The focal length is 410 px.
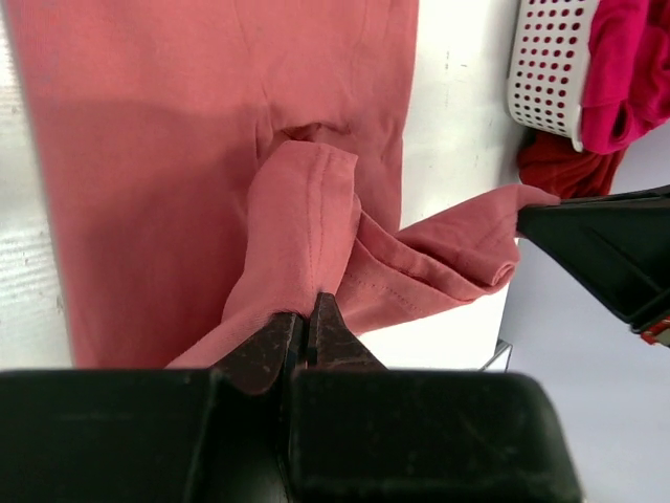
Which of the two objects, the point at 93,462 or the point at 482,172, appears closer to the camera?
the point at 93,462

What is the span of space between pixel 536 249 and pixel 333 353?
0.689m

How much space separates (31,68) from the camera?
16.1 centimetres

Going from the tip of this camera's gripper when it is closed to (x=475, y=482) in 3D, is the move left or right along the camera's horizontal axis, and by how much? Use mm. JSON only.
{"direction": "right", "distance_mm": 16}

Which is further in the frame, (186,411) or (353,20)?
(353,20)

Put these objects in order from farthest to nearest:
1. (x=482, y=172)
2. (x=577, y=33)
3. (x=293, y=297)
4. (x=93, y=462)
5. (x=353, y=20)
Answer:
1. (x=482, y=172)
2. (x=577, y=33)
3. (x=353, y=20)
4. (x=293, y=297)
5. (x=93, y=462)

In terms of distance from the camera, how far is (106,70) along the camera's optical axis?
17.9cm

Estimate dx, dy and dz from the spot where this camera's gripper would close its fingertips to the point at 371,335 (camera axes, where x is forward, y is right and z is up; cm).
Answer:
(25.9, 4.9, -6.3)

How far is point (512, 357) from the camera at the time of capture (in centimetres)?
78.7

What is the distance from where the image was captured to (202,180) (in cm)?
22.1

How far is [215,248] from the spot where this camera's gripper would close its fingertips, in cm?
10.4

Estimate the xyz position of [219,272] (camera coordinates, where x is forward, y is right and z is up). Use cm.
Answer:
(23.8, -6.2, -1.0)

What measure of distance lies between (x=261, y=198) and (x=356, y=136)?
0.142 m

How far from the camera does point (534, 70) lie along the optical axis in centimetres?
41.9

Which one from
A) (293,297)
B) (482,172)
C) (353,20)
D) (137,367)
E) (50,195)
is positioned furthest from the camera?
(482,172)

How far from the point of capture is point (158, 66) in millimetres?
193

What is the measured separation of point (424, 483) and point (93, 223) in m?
0.200

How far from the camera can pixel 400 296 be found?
0.197 metres

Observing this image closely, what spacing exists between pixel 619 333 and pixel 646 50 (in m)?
0.444

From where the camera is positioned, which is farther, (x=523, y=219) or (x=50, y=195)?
(x=523, y=219)

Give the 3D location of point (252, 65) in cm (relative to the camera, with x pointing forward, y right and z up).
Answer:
(22.7, -4.1, 10.5)

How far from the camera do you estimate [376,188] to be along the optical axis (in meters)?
0.327

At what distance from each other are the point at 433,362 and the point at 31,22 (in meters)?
0.521

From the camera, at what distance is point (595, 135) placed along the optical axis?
0.400 metres

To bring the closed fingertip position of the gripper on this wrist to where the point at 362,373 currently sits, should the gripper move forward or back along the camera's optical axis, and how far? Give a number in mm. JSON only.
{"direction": "back", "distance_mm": 115}

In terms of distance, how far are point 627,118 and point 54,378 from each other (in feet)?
1.621

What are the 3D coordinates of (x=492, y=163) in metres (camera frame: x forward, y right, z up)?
(0.495, 0.200, 0.111)
